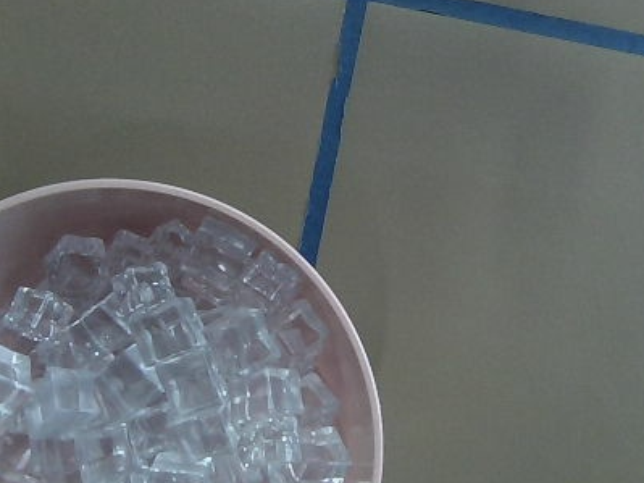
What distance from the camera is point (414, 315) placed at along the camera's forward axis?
0.372 meters

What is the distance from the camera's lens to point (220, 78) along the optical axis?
0.372 metres

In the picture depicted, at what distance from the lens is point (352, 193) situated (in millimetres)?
372

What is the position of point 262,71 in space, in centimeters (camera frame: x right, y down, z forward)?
(-2.9, -8.3, 37.2)

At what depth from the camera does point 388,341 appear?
37.2 centimetres

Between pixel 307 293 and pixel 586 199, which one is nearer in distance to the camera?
pixel 307 293

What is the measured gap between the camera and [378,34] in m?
0.372

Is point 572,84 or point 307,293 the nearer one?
point 307,293

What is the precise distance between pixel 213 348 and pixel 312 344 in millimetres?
42

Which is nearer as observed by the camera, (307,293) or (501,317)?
(307,293)

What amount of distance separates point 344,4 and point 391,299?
0.484 feet

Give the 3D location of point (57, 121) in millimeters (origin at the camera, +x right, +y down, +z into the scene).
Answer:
(-130, -59, 372)

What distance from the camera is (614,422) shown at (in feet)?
1.221

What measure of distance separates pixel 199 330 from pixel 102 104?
0.435 ft

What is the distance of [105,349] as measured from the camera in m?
0.315

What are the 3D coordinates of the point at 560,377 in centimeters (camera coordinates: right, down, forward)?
(12.1, 6.8, 37.2)

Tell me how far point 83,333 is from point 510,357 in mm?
205

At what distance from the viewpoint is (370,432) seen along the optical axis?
0.284 metres

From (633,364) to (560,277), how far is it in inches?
2.28

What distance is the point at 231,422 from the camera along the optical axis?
314 millimetres

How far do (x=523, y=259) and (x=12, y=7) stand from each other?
11.05 inches
